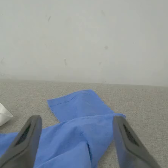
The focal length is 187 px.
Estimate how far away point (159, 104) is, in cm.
35.7
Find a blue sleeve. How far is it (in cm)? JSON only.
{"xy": [75, 103], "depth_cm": 34.9}
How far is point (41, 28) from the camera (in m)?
0.532
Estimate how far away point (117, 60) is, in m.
0.537
